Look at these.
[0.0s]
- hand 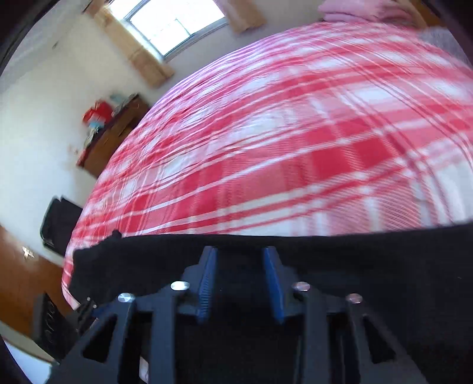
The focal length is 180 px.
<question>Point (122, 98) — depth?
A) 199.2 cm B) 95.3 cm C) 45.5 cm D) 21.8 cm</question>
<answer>A</answer>
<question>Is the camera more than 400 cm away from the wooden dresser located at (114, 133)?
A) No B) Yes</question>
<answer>A</answer>
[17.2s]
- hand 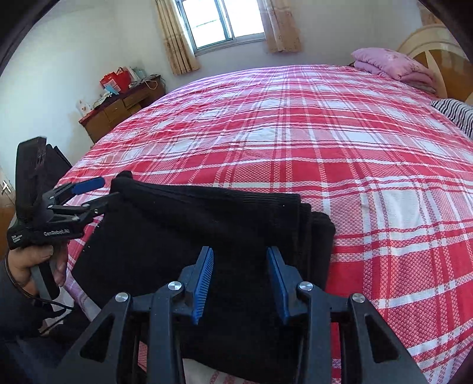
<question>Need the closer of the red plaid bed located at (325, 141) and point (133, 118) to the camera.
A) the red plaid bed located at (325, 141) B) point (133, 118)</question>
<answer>A</answer>
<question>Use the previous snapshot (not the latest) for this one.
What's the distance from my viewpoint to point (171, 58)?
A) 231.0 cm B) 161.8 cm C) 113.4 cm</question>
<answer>B</answer>
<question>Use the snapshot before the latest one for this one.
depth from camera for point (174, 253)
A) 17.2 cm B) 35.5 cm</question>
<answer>A</answer>
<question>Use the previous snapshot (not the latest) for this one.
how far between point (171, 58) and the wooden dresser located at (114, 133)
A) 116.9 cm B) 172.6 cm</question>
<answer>A</answer>
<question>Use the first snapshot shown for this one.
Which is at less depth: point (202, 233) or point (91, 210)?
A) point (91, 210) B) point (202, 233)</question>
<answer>B</answer>
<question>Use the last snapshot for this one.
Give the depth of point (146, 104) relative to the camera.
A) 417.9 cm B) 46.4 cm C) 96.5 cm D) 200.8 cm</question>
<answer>D</answer>
